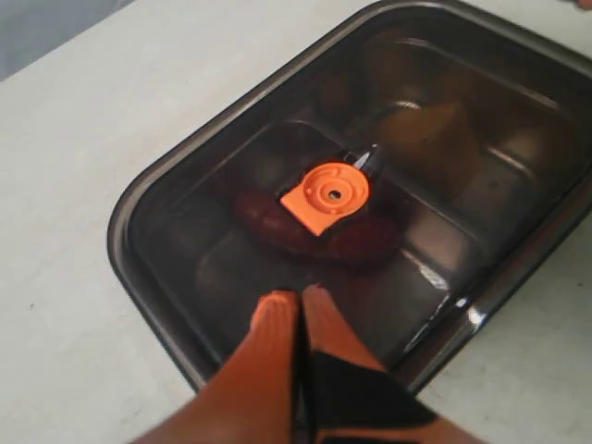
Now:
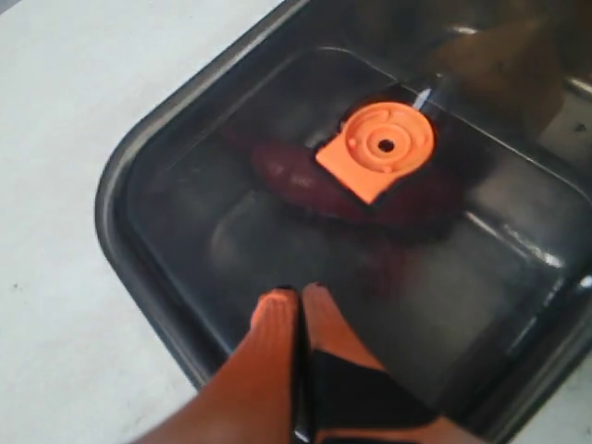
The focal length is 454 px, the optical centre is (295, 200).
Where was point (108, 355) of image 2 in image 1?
[113, 363]
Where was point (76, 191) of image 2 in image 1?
[89, 230]
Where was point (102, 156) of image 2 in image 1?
[111, 202]
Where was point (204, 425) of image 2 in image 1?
on the gripper
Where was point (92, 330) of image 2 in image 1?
[100, 343]
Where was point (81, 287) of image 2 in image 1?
[92, 308]
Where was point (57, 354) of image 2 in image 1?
[71, 362]
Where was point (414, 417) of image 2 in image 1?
on the gripper
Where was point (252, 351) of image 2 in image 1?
on the gripper
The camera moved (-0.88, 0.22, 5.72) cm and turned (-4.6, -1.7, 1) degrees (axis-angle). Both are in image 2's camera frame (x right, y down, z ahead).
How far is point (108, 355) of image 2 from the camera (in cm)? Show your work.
Match in image 1: (113, 363)
Lens distortion: small
With the camera's turn undone = (113, 363) rotated by (4.6, 1.7, -1) degrees = (135, 324)
Disparity in y = 324 - 355 = -31 px
Pixels from centre = 324 - 200 = 124 px
Depth = (focal length * move down - pixels from centre * move ahead) / disparity = (454 * 0.22 - 124 * 5.72) / (-31) = (99.88 - 709.28) / (-31) = -609.4 / (-31) = 19.7 cm
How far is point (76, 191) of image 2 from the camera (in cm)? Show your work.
Match in image 1: (89, 230)
Lens distortion: small
With the camera's turn undone = (89, 230) rotated by (4.6, 1.7, -1) degrees = (106, 197)
Disparity in x = 106 - 76 = 30 px
Pixels from centre = 106 - 295 = -189 px
Depth = (focal length * move right - pixels from centre * move ahead) / disparity = (454 * (-0.88) - (-189) * 5.72) / 30 = (-399.52 - (-1081.08)) / 30 = 681.56 / 30 = 22.7 cm
